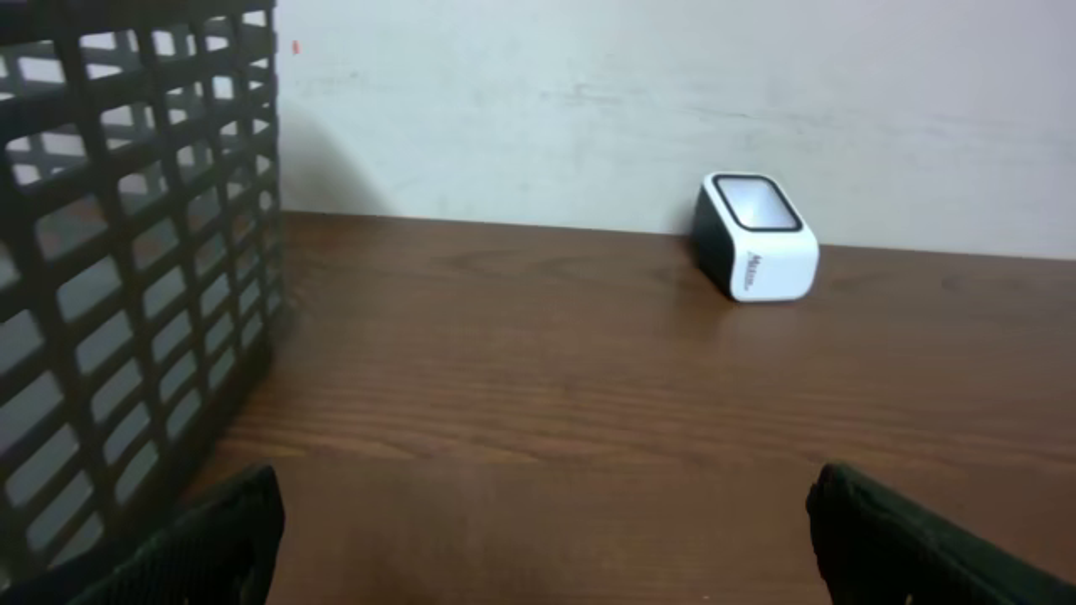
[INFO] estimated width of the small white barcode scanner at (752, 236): 11.7 cm
